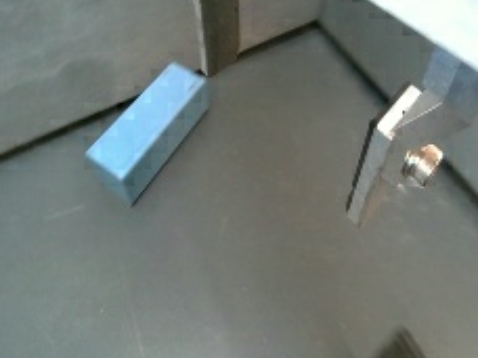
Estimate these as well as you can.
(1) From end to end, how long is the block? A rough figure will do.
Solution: It comes to about 0.10 meters.
